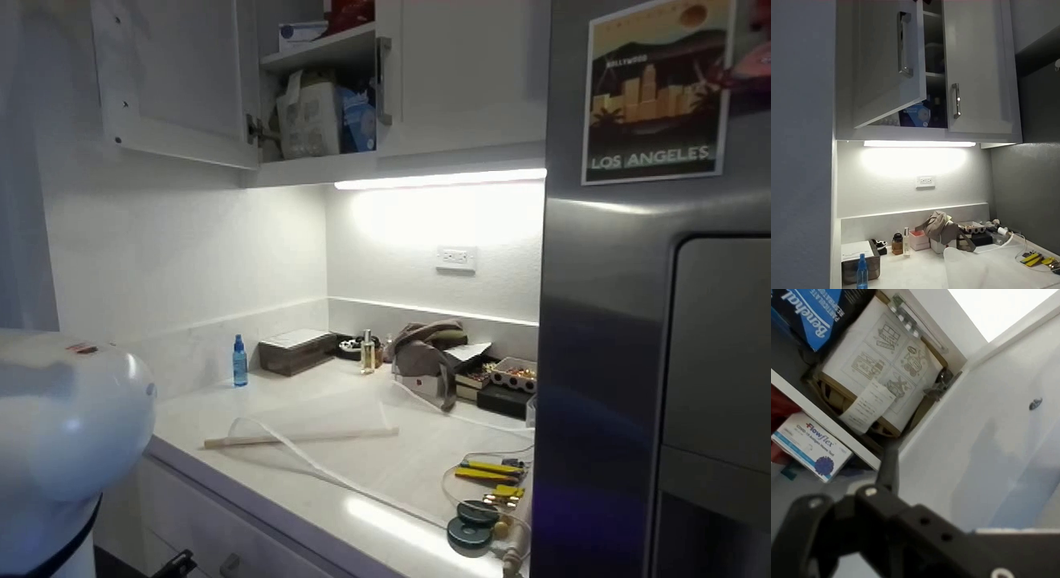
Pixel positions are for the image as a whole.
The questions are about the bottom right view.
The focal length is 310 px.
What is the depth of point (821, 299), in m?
0.513
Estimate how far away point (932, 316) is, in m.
0.524
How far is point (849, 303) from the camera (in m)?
0.545
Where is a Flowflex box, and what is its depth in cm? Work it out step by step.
Location: (812, 445)
Opposite edges: (783, 423), (840, 468)
Size in the image = √((840 - 783)² + (468 - 423)²) = 73 px
True size ≈ 11.7 cm
Distance from the camera = focal length · true size / size in the image = 310 · 11.7 / 73 = 49.7 cm
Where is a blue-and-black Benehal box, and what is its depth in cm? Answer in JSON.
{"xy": [815, 304], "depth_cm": 50.7}
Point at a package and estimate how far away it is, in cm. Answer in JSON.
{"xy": [890, 359], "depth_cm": 56.5}
